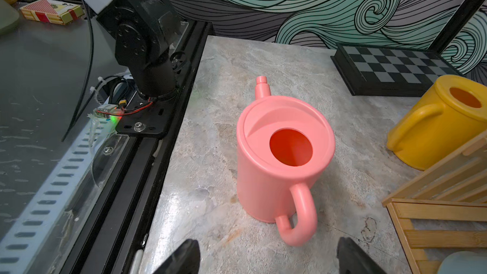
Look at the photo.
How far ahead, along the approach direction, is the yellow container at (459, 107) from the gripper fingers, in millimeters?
172
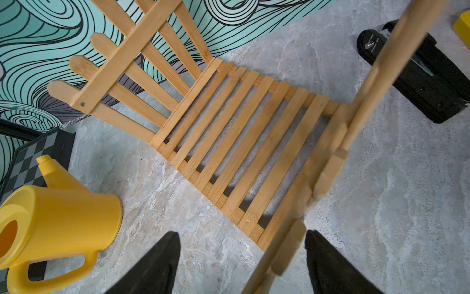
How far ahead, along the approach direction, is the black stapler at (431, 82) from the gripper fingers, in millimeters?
149
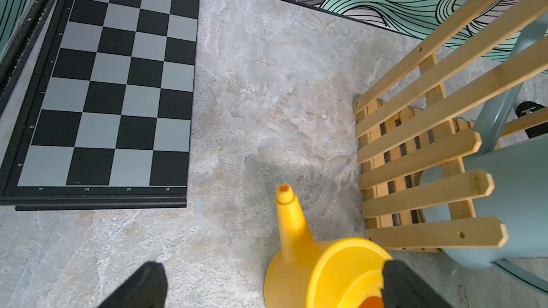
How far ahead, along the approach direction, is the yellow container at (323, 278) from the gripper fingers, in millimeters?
67
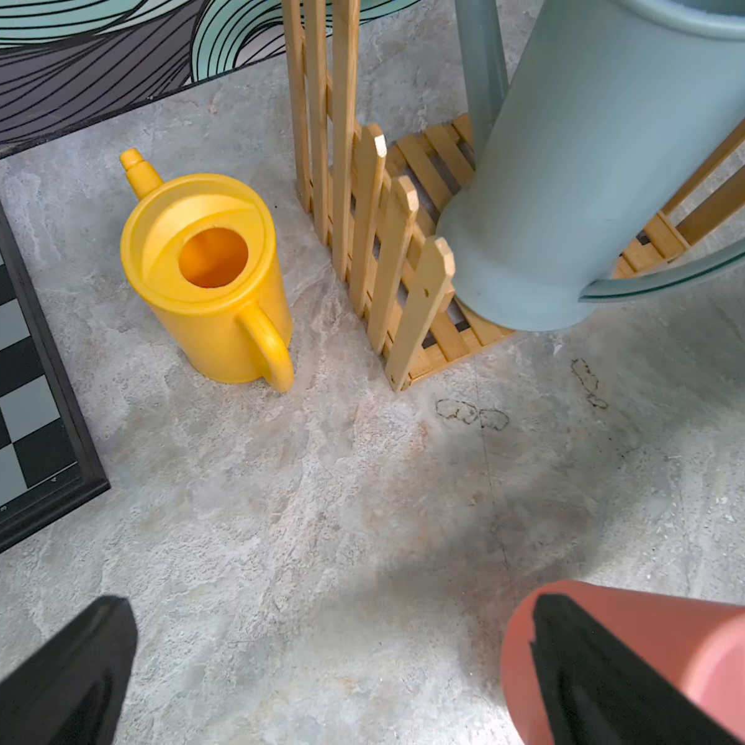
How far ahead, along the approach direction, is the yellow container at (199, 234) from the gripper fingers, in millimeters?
206
